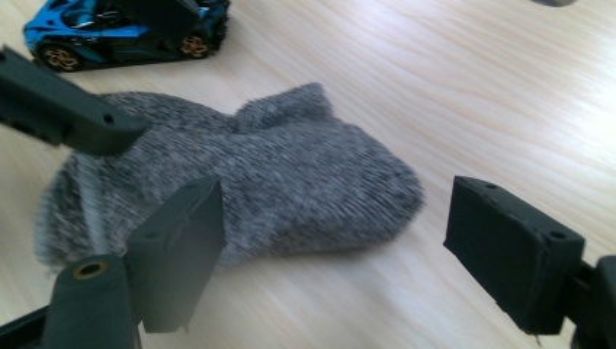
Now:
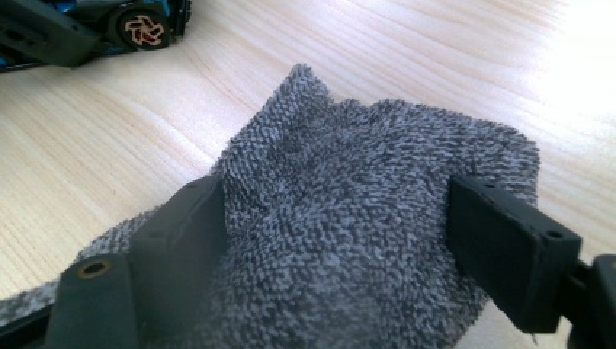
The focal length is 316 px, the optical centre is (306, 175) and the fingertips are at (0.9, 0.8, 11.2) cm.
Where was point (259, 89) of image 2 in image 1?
[262, 93]
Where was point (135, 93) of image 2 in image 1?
[177, 89]
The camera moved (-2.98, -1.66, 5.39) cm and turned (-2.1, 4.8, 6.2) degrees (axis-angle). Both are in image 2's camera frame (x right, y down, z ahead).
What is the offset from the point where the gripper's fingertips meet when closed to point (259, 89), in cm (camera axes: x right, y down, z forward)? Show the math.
Same point in image 1: (262, 93)
Lens distortion: small
Corrected for the turn = (262, 93) rotated by (2.1, -4.8, -6.2) degrees = (225, 86)
Shift in x = 225 - 259 = -34 px
Pixels from centre = 225 - 306 = -81 px
Depth = (focal length · move right - pixels from centre · move ahead) / shift = (316 · (-2.98) - (-81) · 5.39) / (-34) = (-941.68 - (-436.59)) / (-34) = -505.09 / (-34) = 14.9 cm
Right of the camera = (x - centre x) · depth / focal length = (259 - 306) · 14.9 / 316 = -2.2 cm
Down from the camera = (y - centre y) · depth / focal length = (89 - 175) · 14.9 / 316 = -4.1 cm
Offset = (right, down, depth) - fingertips = (-2.2, -4.1, 14.9) - (0.9, 0.8, 11.2) = (-3.1, -4.9, 3.7) cm
Would closing now pinch that exact spot? no
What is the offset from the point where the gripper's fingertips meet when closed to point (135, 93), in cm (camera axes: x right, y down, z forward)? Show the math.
Same point in image 1: (177, 89)
Lens distortion: small
Corrected for the turn = (177, 89) rotated by (2.1, -4.8, -6.2) degrees = (134, 89)
Shift in y = 89 - 93 = -4 px, too small to triangulate
Depth by eye ≈ 14.6 cm
Right of the camera = (x - centre x) · depth / focal length = (135 - 306) · 14.6 / 316 = -7.9 cm
Down from the camera = (y - centre y) · depth / focal length = (93 - 175) · 14.6 / 316 = -3.8 cm
Offset = (right, down, depth) - fingertips = (-7.9, -3.8, 14.6) - (0.9, 0.8, 11.2) = (-8.8, -4.6, 3.4) cm
Would closing now pinch that exact spot? no
